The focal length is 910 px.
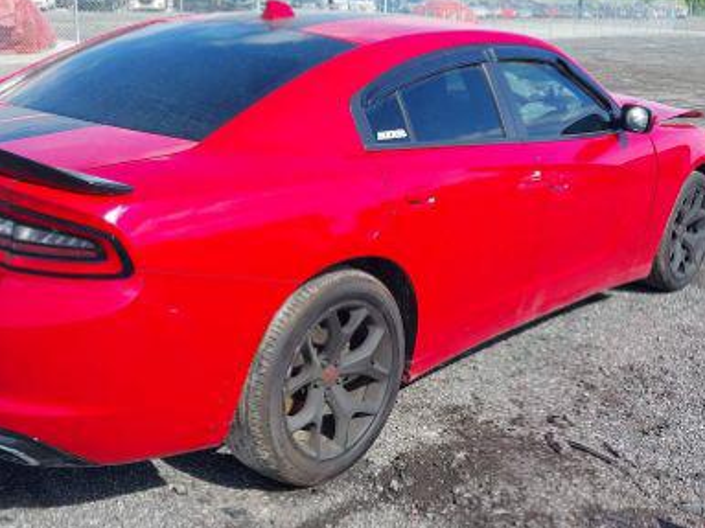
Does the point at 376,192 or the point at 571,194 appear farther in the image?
the point at 571,194

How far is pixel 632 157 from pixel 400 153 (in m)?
1.74

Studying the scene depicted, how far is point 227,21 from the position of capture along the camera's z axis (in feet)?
13.1

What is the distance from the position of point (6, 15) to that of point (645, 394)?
1764 cm

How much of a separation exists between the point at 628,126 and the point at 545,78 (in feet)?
1.73

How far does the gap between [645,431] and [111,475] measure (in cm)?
211

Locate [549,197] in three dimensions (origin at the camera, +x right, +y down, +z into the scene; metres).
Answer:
(0.86, -0.29, 3.96)

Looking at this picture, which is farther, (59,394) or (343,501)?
(343,501)

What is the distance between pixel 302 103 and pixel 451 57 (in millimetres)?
853

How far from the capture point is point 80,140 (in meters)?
2.92

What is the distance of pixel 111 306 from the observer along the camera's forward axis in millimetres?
2485

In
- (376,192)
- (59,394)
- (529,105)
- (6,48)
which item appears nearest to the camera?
(59,394)

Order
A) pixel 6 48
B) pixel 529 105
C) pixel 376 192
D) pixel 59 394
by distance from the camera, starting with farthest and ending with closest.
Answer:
pixel 6 48 → pixel 529 105 → pixel 376 192 → pixel 59 394

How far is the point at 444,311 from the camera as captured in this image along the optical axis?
11.7 feet

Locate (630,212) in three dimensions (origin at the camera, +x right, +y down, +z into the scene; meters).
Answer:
(1.42, -0.26, 4.63)

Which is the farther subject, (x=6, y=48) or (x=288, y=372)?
(x=6, y=48)

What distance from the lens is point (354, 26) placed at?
380 cm

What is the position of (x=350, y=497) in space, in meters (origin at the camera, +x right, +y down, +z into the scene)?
(-0.01, 0.81, 3.18)

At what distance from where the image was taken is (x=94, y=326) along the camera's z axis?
248cm

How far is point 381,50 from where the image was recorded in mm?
3476

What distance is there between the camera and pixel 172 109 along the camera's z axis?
10.3ft

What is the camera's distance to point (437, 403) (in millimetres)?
3899

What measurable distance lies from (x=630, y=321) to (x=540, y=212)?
4.52 ft
